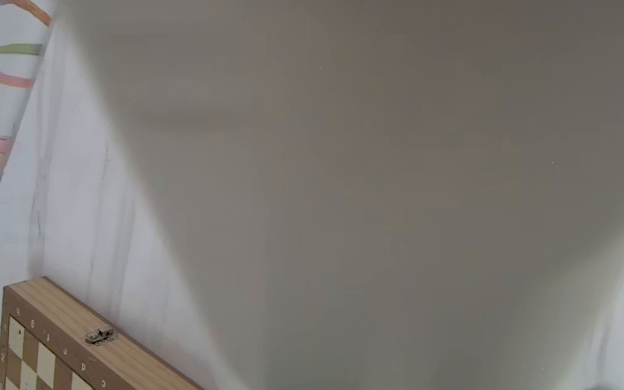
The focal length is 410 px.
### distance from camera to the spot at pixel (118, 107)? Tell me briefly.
About 13.2 in from the camera.

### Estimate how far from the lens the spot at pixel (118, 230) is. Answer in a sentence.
The depth is 13.9 in.

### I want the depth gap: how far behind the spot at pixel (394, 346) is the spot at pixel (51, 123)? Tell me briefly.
Estimated 7.8 in.

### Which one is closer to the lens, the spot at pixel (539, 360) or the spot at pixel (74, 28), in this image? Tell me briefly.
Looks like the spot at pixel (539, 360).

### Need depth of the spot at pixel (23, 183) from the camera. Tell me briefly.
Looks like 17.6 in.

